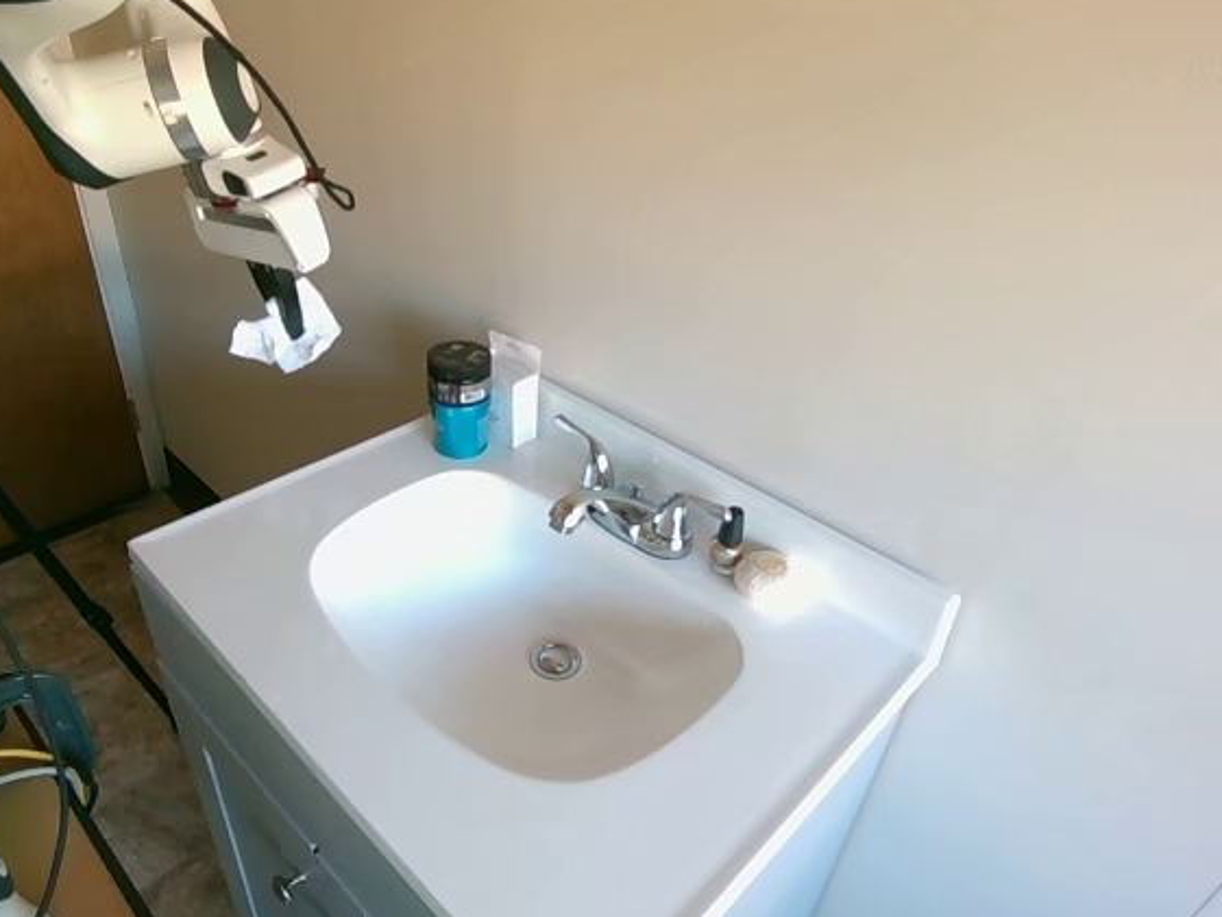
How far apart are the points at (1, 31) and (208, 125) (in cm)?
17.9
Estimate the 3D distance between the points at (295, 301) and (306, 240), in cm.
12.3
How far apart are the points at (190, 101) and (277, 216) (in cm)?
13.3
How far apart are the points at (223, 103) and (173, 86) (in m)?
0.039
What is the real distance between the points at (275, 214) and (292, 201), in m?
0.024
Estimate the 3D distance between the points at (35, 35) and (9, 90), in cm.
8.5
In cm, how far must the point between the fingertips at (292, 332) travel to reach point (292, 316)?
2.4
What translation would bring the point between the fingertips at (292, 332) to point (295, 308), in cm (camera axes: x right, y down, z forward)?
0.9, -2.3, -2.2
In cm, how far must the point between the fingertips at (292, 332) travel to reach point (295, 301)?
4.1
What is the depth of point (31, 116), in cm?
64.2
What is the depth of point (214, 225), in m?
0.903
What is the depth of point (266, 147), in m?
0.825
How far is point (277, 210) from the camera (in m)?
0.802
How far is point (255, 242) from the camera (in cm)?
86.4
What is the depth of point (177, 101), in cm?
68.7
